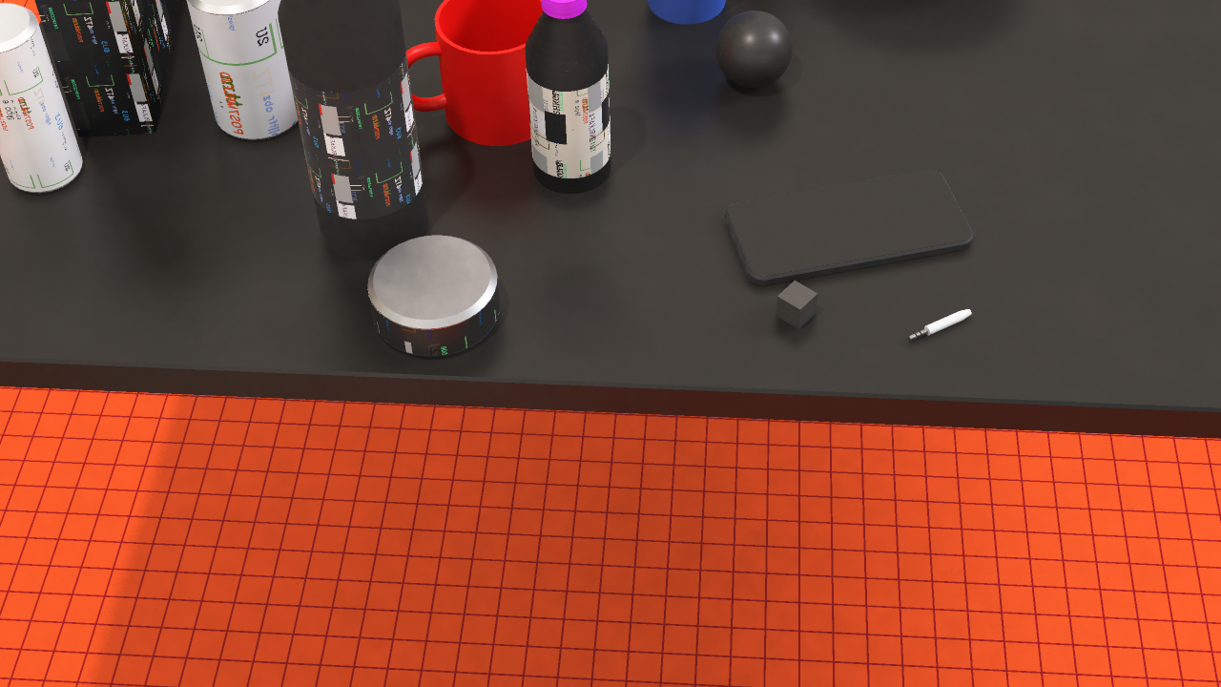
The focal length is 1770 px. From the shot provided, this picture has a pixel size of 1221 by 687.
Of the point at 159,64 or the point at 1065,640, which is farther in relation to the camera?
the point at 1065,640

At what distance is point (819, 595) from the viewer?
71.38 inches

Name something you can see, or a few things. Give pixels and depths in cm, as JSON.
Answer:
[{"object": "bottle", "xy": [569, 98], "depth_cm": 119.4}, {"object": "mug", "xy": [482, 78], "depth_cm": 124.9}]

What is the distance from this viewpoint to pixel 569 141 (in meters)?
1.223

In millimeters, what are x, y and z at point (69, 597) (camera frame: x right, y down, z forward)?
(-559, 263, 1830)

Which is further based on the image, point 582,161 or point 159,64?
point 159,64

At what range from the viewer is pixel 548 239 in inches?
48.41

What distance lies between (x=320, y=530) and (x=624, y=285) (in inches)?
31.08

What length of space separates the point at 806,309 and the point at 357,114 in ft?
1.038

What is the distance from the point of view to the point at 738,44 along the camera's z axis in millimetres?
1294

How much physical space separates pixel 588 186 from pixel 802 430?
0.765 m

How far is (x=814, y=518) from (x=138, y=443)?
748 millimetres

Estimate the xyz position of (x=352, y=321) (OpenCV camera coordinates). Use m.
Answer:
(-0.172, -0.015, 1.182)

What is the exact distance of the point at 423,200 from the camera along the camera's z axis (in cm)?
122.0

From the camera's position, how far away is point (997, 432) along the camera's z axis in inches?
76.81

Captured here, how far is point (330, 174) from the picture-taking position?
1.163 meters

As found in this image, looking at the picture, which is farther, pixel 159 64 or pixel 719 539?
pixel 719 539

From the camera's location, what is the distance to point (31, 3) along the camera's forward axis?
8.210 feet
